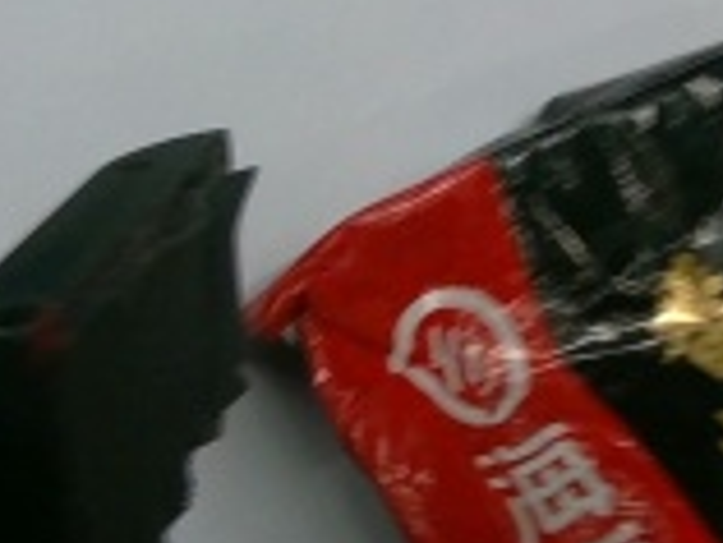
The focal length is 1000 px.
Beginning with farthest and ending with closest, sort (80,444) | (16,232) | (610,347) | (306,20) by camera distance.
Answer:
(306,20)
(16,232)
(610,347)
(80,444)

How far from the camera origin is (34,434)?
7.0 cm

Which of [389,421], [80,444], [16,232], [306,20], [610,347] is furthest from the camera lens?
[306,20]

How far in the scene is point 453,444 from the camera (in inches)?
6.14

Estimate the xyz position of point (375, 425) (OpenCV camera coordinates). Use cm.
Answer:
(0.3, 2.3, 15.3)

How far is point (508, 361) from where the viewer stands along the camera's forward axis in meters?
0.171

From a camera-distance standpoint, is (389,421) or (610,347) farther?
(610,347)

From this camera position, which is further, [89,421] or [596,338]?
[596,338]

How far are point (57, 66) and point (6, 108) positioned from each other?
0.046 ft

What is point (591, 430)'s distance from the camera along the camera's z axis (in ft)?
0.542

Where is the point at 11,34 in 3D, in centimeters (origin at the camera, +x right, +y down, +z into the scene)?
(-7.6, -5.2, 22.6)

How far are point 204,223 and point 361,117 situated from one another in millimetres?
134

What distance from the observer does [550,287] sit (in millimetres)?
177

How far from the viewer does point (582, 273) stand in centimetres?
17.9

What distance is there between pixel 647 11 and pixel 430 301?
115mm

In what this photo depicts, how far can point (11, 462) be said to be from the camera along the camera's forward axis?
7.2cm

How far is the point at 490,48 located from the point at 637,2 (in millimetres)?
43

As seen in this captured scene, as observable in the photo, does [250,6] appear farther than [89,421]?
Yes

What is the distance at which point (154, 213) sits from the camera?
0.275 feet

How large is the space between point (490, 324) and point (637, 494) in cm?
3.7

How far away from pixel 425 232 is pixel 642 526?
0.058 meters

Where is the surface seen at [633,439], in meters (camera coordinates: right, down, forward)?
(0.045, 0.028, 0.164)

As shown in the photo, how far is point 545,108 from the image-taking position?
0.716 ft
